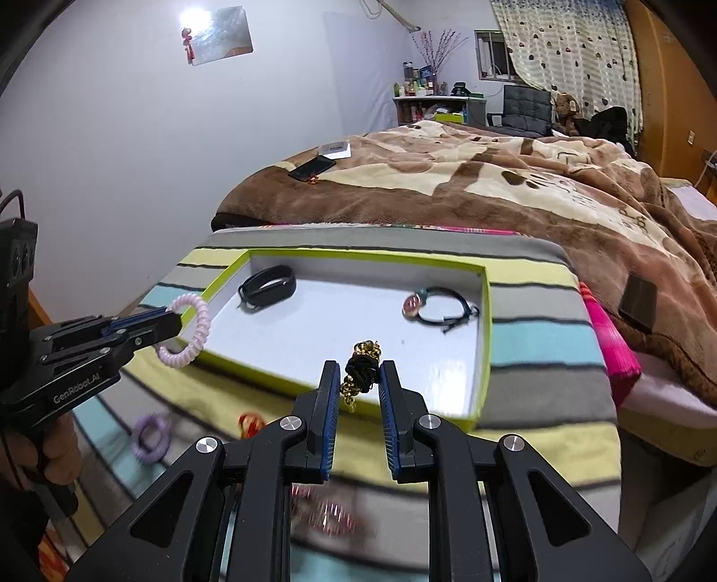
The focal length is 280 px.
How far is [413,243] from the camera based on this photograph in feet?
1.084

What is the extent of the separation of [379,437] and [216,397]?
0.464ft

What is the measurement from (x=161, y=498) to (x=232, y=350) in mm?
217

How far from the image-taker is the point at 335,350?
0.228m

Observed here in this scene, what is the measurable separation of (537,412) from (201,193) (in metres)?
1.634

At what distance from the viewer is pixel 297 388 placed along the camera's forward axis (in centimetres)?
18.0

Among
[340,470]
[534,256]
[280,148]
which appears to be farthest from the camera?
[280,148]

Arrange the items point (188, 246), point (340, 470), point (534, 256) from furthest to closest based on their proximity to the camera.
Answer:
point (188, 246) → point (534, 256) → point (340, 470)

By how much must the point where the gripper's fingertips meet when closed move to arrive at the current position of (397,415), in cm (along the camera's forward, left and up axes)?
(-4.9, -1.2, 0.1)

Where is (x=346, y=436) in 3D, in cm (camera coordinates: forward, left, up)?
(17.1, 0.7, -9.1)

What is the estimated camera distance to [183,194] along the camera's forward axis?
1191mm

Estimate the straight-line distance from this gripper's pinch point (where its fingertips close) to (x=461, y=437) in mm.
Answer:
68

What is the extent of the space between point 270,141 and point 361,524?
1.805m

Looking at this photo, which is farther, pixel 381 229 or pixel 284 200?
pixel 284 200

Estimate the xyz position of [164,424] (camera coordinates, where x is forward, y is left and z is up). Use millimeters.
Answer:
(185, 172, -110)

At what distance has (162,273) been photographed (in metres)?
1.267

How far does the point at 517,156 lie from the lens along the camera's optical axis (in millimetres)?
757

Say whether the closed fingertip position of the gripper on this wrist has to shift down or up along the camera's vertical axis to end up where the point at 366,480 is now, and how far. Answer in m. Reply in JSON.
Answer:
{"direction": "down", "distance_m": 0.075}

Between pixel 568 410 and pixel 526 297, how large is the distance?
0.124m

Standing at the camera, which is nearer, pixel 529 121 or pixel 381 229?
pixel 381 229

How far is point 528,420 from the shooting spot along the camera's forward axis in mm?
150

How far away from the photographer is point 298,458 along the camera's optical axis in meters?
0.065

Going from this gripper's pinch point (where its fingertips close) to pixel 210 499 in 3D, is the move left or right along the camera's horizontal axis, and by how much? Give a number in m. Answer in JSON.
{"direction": "left", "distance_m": 0.035}

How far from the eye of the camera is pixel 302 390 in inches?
7.02

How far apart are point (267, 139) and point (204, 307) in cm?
165.7

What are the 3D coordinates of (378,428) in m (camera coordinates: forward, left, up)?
(0.172, -0.015, -0.086)

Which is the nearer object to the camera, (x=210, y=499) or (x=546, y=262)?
(x=210, y=499)
